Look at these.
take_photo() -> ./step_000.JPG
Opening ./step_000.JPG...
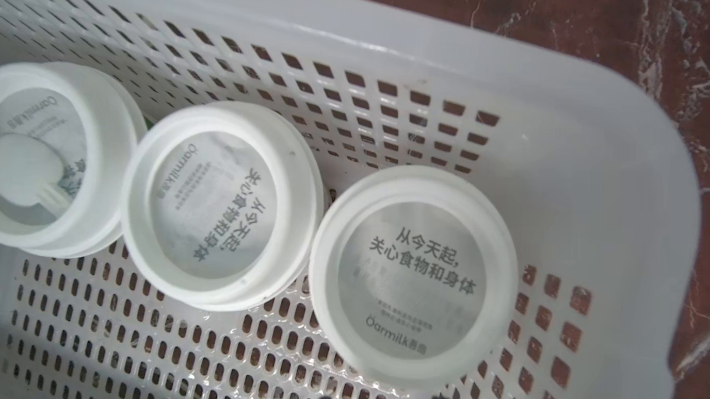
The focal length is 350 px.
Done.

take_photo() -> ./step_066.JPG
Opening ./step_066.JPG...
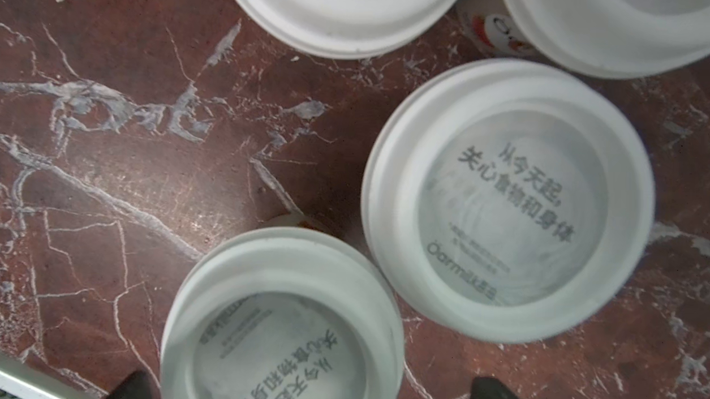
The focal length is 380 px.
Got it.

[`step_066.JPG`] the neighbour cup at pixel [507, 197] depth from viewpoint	10.4 centimetres
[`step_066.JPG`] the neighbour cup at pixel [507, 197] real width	7.1 centimetres
